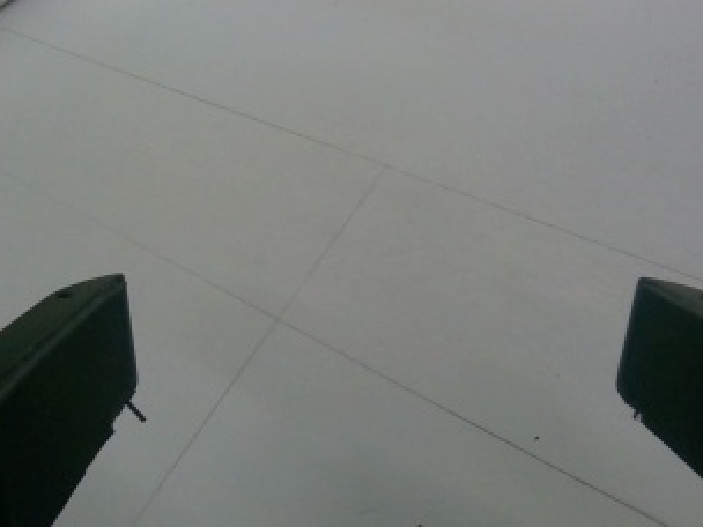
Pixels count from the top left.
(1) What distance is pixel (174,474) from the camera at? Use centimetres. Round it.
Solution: ~18 centimetres
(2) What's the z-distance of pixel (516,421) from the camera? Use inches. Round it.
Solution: ~7 inches
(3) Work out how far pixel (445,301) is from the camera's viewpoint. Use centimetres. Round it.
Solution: ~21 centimetres
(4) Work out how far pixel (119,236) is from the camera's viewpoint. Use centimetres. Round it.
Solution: ~24 centimetres
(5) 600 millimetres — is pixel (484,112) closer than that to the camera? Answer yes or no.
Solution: yes
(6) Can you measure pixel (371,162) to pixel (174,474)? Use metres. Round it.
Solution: ~0.16 metres
